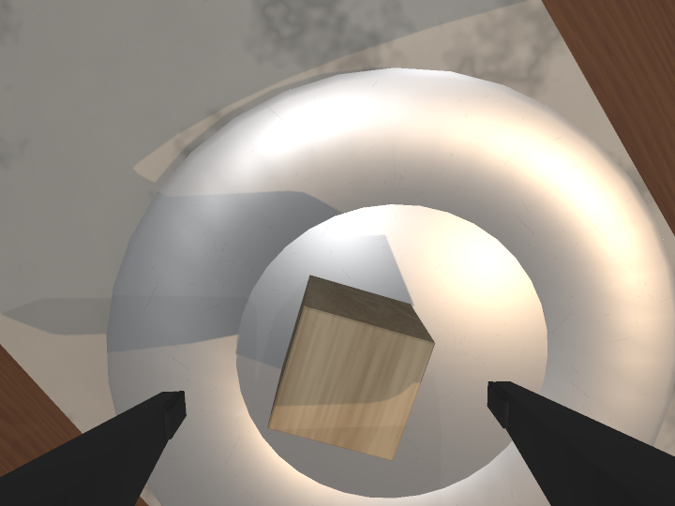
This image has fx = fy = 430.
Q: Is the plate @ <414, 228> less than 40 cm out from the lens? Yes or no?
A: yes
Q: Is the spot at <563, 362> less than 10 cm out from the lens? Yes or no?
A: no
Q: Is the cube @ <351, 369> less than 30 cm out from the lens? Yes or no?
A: yes
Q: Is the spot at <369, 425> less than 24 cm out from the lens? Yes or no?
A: yes
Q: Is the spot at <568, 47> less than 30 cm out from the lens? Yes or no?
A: yes
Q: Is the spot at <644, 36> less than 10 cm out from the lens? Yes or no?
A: no
